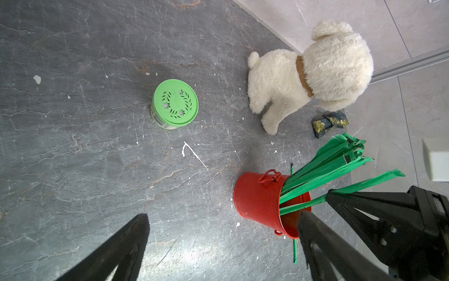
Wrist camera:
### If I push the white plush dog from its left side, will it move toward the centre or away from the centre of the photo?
away from the centre

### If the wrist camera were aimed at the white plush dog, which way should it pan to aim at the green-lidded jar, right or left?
left

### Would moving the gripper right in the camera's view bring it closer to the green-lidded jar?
no

